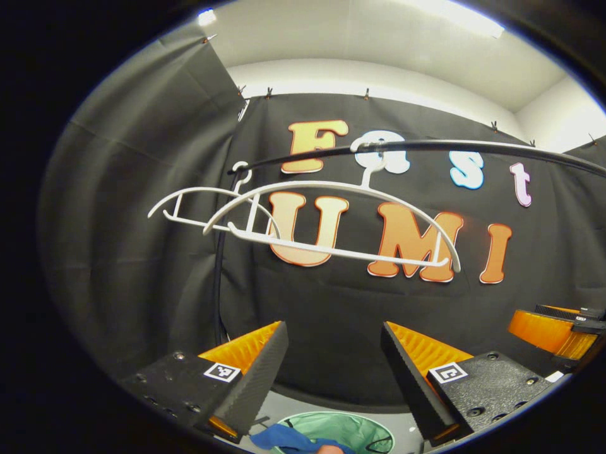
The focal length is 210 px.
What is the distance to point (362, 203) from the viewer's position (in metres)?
0.704

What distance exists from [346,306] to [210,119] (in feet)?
3.462

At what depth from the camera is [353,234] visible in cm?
70.2

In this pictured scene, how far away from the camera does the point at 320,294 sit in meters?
0.733

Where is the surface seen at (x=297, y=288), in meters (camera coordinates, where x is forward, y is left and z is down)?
(0.762, 0.027, 0.273)

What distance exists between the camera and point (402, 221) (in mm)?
642

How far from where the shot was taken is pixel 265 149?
84.4 centimetres

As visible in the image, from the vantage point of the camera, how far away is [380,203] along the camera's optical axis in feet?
2.248

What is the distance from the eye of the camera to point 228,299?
85.6 centimetres

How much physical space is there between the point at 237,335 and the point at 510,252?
1.375 meters

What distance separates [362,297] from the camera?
68.6 centimetres

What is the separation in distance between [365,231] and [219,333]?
1.988 ft

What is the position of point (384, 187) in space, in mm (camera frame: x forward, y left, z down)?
(681, -295, -167)

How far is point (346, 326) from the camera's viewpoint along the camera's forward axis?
69.5 cm

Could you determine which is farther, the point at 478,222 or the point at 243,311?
the point at 243,311

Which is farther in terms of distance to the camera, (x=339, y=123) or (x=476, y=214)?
(x=339, y=123)

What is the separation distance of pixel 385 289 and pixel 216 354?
0.698 metres

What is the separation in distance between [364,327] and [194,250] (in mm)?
755

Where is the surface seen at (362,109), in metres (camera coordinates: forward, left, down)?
(0.757, -0.247, -0.624)

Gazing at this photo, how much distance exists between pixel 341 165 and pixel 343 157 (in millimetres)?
39
